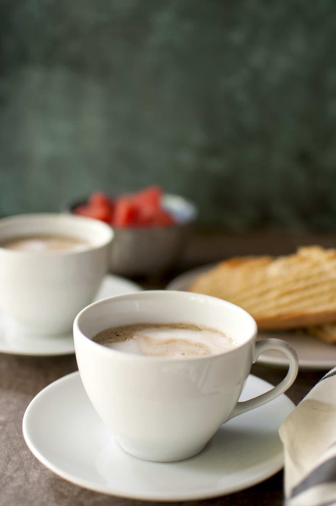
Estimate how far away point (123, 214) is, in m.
0.926
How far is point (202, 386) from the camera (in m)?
0.603
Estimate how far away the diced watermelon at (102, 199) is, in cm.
98.3
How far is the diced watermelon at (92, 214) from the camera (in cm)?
95.3
